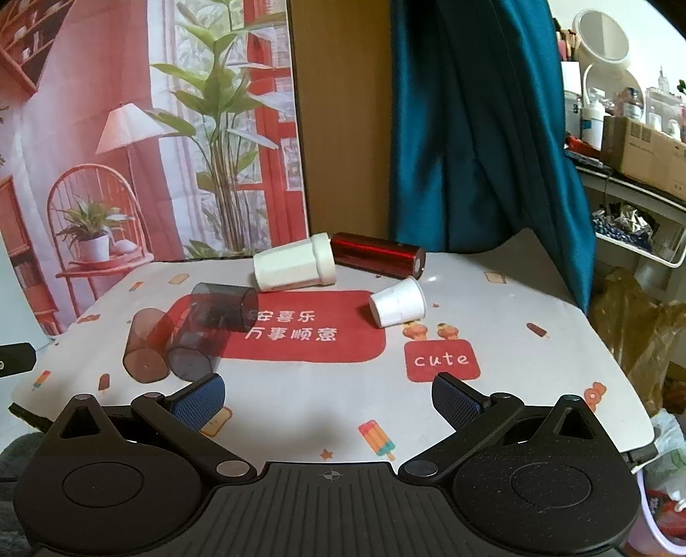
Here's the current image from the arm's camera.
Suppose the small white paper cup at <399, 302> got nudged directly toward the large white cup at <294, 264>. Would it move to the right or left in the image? Left.
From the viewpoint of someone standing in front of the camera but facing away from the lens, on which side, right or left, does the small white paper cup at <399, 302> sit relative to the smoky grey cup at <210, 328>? Right.
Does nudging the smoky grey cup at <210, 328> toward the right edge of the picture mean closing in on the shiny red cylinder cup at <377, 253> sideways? Yes.
